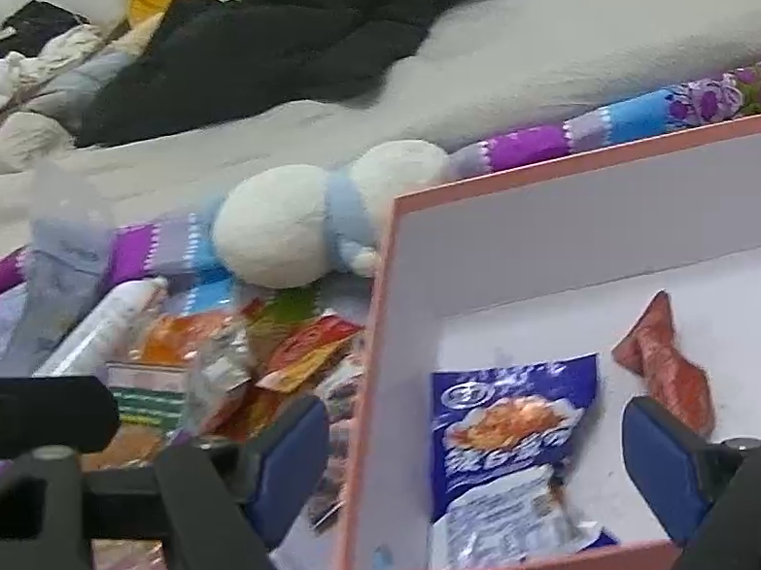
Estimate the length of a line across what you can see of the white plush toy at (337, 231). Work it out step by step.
True span ≈ 9.0 cm
Edges: (323, 168), (346, 270)
Span in pixels = √((346 − 323)² + (270 − 168)²) = 105 px
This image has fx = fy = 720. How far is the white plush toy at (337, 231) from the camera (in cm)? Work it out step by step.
Distance = focal length × true span / span in pixels = 720 × 9.0 / 105 = 61.7 cm
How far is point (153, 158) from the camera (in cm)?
84.1
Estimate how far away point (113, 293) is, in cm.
64.3
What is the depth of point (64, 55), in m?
1.69
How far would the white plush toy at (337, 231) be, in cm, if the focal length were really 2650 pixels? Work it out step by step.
Distance = focal length × true span / span in pixels = 2650 × 9.0 / 105 = 227.1 cm
